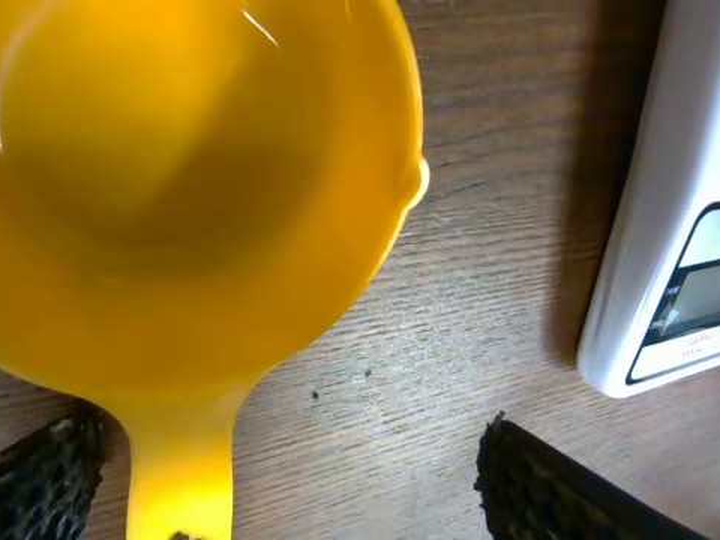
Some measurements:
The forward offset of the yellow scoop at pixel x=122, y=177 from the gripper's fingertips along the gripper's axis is 0.8 cm.
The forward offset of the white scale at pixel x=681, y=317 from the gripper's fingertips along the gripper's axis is 4.5 cm.
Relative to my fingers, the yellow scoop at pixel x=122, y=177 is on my left.
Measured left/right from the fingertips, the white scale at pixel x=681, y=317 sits 10.8 cm to the right.
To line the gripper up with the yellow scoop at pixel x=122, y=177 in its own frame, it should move 2.8 cm to the left and 5.1 cm up.
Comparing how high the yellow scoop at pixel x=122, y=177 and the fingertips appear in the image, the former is higher.
